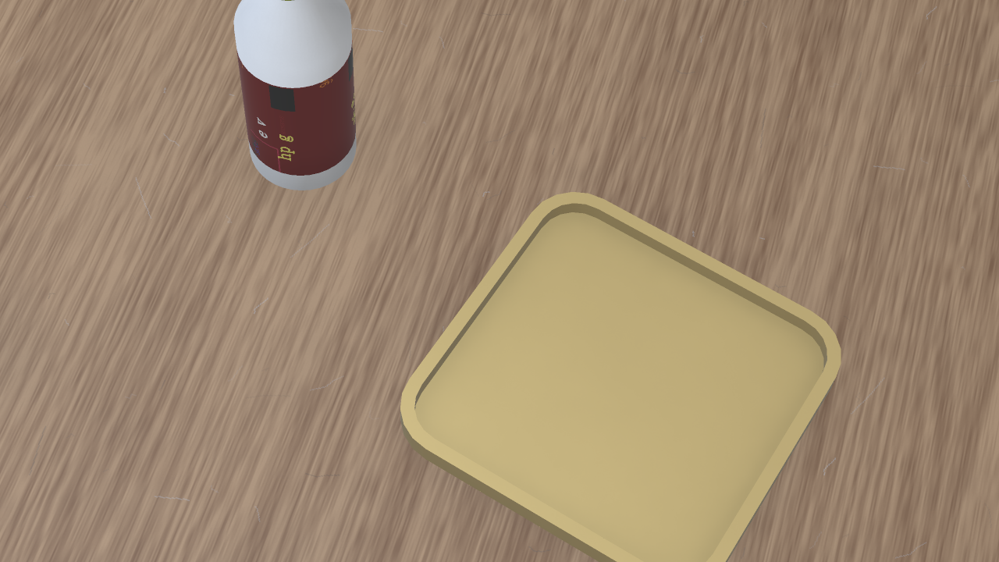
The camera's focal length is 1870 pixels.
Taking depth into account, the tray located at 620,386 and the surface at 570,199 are 112 mm apart.
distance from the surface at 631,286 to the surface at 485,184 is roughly 102 mm
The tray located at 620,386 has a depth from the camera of 974 mm.
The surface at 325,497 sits 939 mm from the camera.
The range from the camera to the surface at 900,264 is 1022 mm.
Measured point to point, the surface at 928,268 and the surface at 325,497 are 352 mm apart.
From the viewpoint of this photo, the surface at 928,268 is 1022 mm away.
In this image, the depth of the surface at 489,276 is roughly 993 mm.
